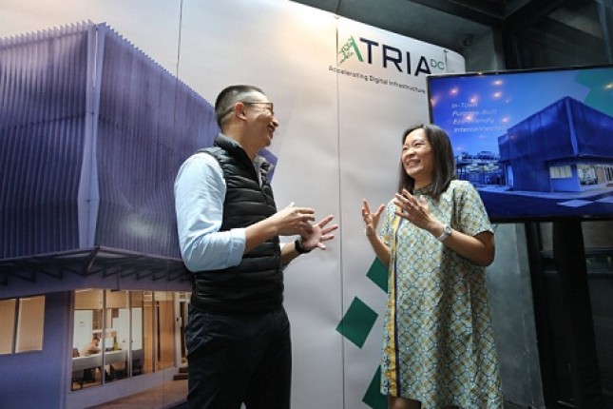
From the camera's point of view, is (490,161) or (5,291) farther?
(490,161)

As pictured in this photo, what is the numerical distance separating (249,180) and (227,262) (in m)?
0.33

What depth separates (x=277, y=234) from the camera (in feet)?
4.14

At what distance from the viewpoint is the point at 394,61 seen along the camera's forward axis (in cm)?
255

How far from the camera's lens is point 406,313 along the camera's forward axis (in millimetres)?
1588

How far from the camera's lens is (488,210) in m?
2.06

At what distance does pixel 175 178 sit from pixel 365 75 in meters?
1.35

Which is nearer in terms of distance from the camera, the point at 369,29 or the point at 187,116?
the point at 187,116

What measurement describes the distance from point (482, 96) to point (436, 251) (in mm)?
1088

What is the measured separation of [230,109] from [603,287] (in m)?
2.40

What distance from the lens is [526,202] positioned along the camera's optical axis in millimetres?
2002

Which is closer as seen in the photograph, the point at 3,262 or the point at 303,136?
the point at 3,262

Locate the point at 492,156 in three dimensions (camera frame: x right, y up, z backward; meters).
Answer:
(1.01, 0.26, -2.15)

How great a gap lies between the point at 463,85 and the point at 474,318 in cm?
131

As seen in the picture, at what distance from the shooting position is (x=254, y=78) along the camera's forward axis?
203 cm

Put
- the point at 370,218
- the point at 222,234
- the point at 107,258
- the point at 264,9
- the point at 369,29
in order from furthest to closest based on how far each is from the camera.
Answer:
the point at 369,29 > the point at 264,9 > the point at 370,218 > the point at 107,258 > the point at 222,234

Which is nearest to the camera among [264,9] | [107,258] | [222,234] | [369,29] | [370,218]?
[222,234]

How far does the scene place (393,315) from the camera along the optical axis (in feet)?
5.33

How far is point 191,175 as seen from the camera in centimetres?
127

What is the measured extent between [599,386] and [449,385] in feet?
2.79

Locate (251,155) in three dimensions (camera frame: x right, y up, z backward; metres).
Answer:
(-0.22, 0.19, -1.57)

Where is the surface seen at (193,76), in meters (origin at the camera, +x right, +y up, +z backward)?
(-0.53, 0.60, -1.85)

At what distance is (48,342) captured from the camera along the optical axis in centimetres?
137
